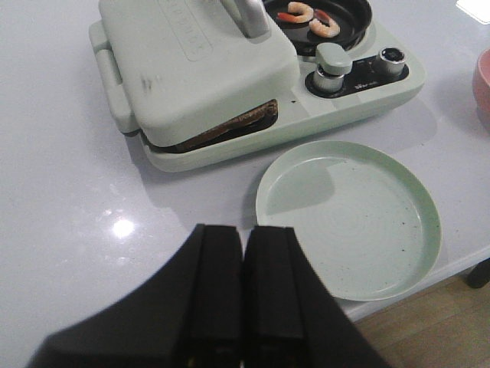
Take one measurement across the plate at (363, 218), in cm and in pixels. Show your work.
Real size ~ 18.2 cm
Edges: (286, 151), (420, 280)
Size in the image = sqrt((420 - 286)**2 + (280 - 151)**2) = 186 px
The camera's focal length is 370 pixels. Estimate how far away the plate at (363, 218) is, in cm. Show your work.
Depth = focal length * real size / size in the image = 370 * 18.2 / 186 = 36.2 cm
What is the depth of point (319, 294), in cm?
8.3
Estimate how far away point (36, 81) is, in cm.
51.5
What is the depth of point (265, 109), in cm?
37.5
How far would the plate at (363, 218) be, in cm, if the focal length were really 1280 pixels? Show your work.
Depth = focal length * real size / size in the image = 1280 * 18.2 / 186 = 125.2 cm
